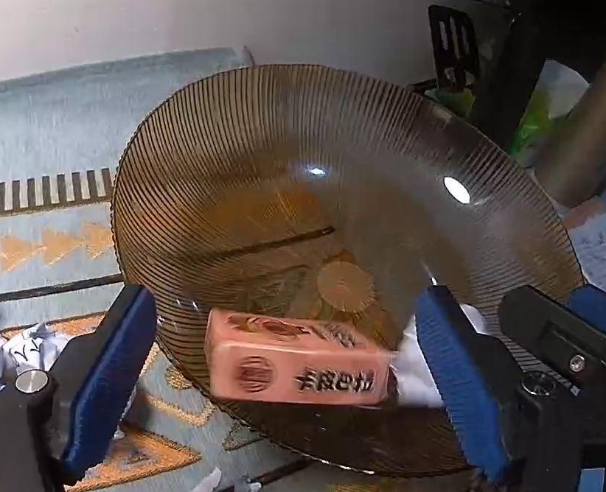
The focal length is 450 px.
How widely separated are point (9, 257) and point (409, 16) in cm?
40.2

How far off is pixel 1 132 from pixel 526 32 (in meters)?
0.417

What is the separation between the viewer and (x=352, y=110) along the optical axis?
32.0 cm

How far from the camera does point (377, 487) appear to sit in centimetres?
20.7

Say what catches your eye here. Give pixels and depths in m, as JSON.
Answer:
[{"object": "amber bowl", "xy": [256, 131], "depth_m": 0.301}, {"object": "patterned mat", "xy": [21, 153], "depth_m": 0.264}]

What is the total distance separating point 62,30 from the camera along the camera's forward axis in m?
0.259

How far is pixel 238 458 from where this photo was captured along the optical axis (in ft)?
0.654

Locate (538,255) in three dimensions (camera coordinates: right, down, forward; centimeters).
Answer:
(15.1, 1.1, 26.5)

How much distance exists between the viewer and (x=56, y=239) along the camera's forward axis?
0.238 metres

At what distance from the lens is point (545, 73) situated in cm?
40.8

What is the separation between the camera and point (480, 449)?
7.4 centimetres

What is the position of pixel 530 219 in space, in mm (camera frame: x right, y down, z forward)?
(154, -13, 280)

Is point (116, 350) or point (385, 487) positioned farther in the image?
point (385, 487)

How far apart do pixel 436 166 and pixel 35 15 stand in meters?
0.310

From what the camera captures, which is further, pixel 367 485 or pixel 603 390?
pixel 367 485

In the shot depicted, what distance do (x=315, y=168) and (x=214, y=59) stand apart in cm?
12.4

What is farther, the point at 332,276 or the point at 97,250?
the point at 332,276

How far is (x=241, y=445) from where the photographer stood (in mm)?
204
